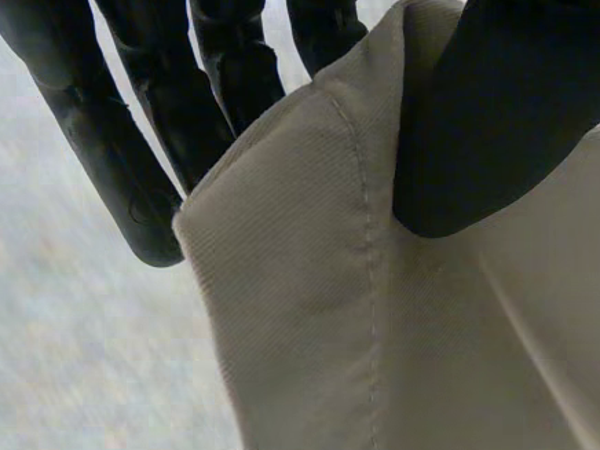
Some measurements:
<question>What depth would a depth sensor at the camera report for the spot at pixel (112, 386)?
a. 125 centimeters b. 72 centimeters</question>
<answer>b</answer>
<question>What depth would a depth sensor at the camera report for the spot at pixel (99, 439)?
a. 47 centimeters b. 109 centimeters c. 71 centimeters</question>
<answer>c</answer>
<question>What depth would a depth sensor at the camera report for the spot at pixel (165, 428)?
a. 7 centimeters b. 34 centimeters c. 74 centimeters d. 16 centimeters</question>
<answer>c</answer>
<question>What depth would a depth sensor at the camera report for the spot at pixel (13, 274)?
a. 107 centimeters b. 168 centimeters c. 69 centimeters</question>
<answer>c</answer>
<question>What depth would a depth sensor at the camera report for the spot at pixel (13, 251)?
a. 34 centimeters b. 139 centimeters c. 69 centimeters d. 17 centimeters</question>
<answer>c</answer>
<question>What depth would a depth sensor at the camera report for the spot at pixel (59, 197)?
a. 103 centimeters b. 71 centimeters c. 33 centimeters d. 48 centimeters</question>
<answer>b</answer>
<question>distance from the spot at pixel (99, 439) to the spot at pixel (59, 197)?
a. 12 centimeters b. 33 centimeters c. 20 centimeters d. 7 centimeters</question>
<answer>b</answer>
